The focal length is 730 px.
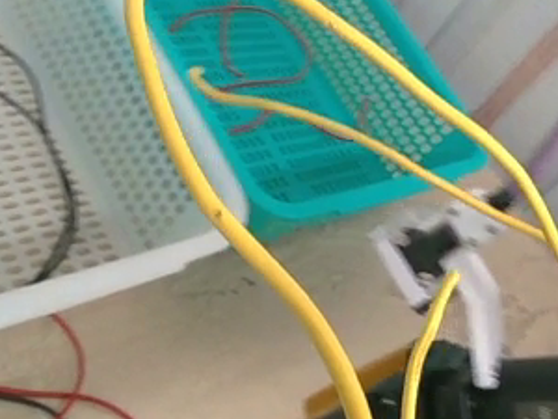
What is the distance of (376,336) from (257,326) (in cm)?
10.7

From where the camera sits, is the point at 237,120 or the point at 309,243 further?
the point at 237,120

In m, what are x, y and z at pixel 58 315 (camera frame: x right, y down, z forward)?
(-0.142, 0.070, 0.489)

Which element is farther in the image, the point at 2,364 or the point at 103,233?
the point at 103,233

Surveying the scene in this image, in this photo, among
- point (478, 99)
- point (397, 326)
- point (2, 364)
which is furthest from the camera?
point (478, 99)

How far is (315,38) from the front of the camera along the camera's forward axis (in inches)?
29.30

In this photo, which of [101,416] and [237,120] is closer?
[101,416]

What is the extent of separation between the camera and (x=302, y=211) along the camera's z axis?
0.489 metres

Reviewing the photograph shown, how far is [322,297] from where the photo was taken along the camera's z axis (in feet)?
1.941

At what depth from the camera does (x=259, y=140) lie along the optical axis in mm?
659

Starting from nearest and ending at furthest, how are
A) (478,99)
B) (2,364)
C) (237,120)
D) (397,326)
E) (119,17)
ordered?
1. (2,364)
2. (119,17)
3. (397,326)
4. (237,120)
5. (478,99)

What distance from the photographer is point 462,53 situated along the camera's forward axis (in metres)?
0.881

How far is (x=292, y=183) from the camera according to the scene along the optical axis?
0.645 m

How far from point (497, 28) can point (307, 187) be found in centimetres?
35.4

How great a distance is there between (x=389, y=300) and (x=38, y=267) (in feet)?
0.936

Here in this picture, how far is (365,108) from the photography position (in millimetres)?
708

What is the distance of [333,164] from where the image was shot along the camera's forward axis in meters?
0.683

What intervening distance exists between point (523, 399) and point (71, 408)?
0.295 meters

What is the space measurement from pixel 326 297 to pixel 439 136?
184 millimetres

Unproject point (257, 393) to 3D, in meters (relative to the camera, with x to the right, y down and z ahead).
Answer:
(-0.014, 0.131, 0.517)

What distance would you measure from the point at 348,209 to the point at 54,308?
0.214 m

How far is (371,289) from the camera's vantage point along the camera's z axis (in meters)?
0.618

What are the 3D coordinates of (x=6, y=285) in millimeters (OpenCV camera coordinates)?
(-172, 49, 480)
